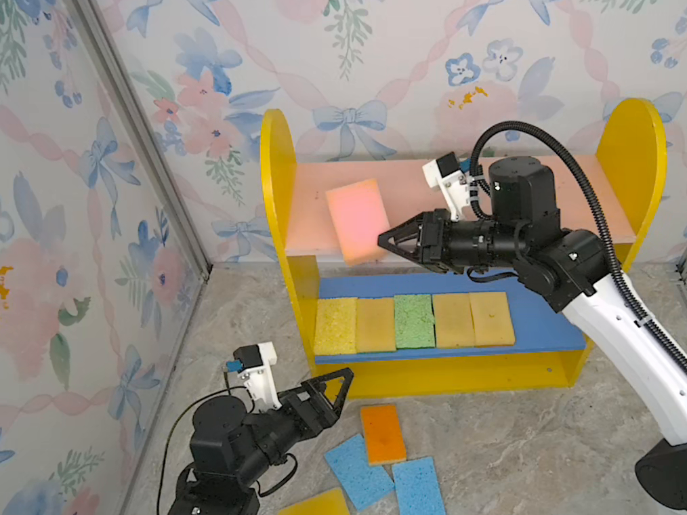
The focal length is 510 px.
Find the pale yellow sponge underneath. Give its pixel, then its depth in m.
(455, 324), 0.917 m
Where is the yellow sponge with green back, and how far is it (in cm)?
(375, 316), 93.1 cm
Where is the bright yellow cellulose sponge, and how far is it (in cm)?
(335, 320), 92.4 cm
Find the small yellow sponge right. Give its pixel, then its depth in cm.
(492, 320), 92.2 cm
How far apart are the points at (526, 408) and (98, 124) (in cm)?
92.8
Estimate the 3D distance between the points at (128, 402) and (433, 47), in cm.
85.7
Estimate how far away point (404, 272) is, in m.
1.22
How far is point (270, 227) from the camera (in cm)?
65.3
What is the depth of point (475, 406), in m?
1.00
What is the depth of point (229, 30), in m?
0.86
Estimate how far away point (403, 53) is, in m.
0.90
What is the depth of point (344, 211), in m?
0.67
